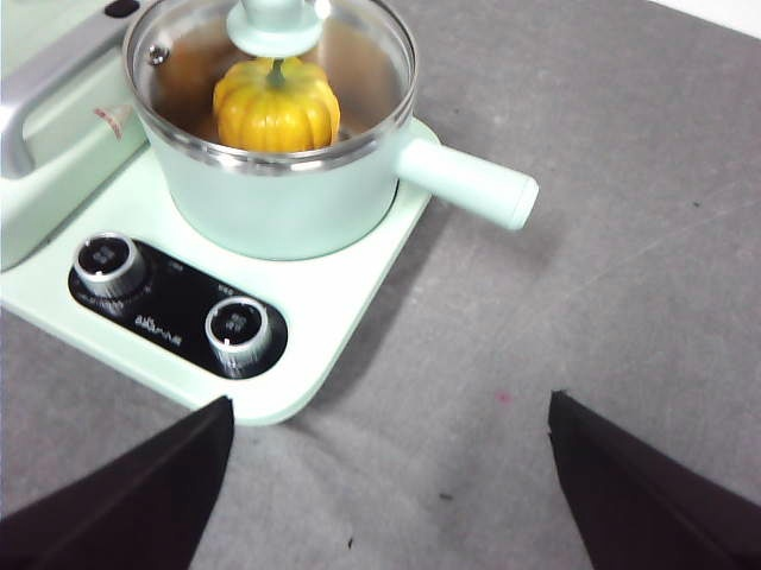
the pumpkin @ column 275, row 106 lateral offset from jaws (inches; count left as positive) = 3
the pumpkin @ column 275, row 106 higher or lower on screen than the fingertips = higher
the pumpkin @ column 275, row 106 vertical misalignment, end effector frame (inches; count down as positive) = -2
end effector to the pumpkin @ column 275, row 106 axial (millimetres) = 243
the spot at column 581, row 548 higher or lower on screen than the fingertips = lower
